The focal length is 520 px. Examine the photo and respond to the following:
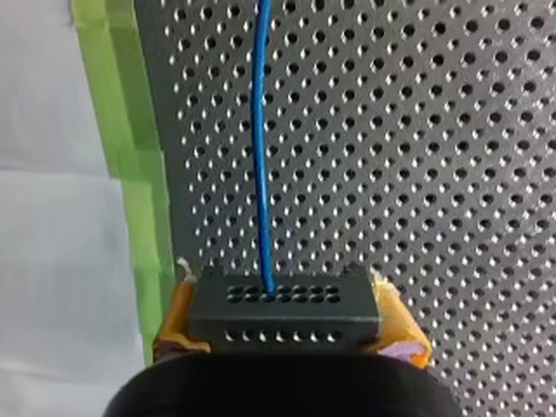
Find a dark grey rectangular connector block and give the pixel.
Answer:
(284, 318)

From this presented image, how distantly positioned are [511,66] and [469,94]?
30 millimetres

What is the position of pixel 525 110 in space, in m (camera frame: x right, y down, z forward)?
(0.170, -0.067, 0.363)

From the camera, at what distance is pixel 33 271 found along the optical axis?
1.697 feet

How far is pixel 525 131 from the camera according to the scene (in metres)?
0.368

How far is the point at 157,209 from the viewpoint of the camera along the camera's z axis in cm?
45.0

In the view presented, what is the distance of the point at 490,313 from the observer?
42.7 centimetres

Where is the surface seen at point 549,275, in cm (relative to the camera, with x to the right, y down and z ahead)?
(21.0, 5.2, 40.5)

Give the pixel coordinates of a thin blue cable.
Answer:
[259,157]

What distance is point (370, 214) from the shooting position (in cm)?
41.4

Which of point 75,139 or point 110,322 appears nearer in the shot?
point 75,139

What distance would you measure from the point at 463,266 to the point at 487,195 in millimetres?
61

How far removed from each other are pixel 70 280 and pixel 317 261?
0.811 feet

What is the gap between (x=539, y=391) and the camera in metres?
0.447

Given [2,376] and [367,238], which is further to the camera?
[2,376]

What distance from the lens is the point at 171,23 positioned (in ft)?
1.267

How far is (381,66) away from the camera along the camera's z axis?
0.373 metres

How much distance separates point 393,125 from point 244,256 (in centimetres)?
16.7

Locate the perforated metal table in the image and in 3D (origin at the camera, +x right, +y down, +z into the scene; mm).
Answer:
(469, 174), at (141, -25, 387)

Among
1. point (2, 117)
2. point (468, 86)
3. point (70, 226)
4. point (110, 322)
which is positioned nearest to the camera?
point (468, 86)
